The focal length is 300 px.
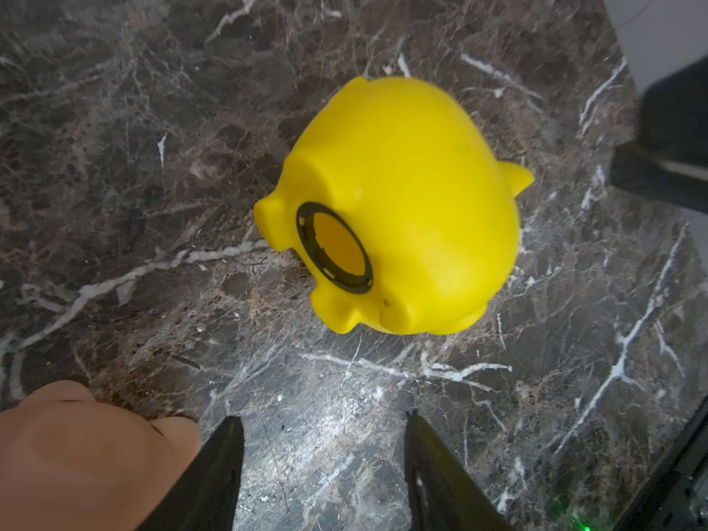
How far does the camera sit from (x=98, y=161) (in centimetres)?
14.7

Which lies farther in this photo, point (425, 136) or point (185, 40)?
point (185, 40)

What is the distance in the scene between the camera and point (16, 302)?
5.18 inches

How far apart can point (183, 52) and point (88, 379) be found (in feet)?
0.588

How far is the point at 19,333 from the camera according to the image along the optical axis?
132mm

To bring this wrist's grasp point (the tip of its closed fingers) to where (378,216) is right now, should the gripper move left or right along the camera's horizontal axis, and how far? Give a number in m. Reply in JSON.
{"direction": "right", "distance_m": 0.018}

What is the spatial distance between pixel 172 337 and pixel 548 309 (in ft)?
0.948

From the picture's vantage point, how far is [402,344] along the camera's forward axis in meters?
0.216

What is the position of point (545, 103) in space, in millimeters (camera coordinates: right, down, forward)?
(161, -129, 274)

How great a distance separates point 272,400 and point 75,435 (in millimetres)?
101

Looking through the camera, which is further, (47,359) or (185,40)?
(185,40)

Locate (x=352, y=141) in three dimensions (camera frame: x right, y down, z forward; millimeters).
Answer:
(-1, -40, 102)

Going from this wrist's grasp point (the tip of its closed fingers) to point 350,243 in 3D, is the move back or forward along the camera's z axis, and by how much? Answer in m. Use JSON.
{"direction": "forward", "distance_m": 0.023}

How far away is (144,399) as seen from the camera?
15.3cm

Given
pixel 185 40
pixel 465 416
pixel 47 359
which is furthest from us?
pixel 465 416

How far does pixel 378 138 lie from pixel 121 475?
0.141 meters

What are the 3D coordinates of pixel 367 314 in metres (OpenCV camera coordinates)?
(0.005, 0.020, 0.128)

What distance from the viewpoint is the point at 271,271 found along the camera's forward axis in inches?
7.13

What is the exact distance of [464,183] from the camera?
0.372 feet

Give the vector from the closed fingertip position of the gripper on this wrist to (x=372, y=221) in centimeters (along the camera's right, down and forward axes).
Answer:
(1.6, -6.5, 1.0)

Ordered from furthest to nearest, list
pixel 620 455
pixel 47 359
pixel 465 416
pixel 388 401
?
pixel 620 455
pixel 465 416
pixel 388 401
pixel 47 359

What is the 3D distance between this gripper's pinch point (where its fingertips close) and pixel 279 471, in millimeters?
117

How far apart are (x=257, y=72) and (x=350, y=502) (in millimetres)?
268

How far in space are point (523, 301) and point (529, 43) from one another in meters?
0.203

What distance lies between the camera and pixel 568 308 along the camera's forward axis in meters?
0.280

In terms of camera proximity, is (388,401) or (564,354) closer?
(388,401)

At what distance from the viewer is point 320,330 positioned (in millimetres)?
193
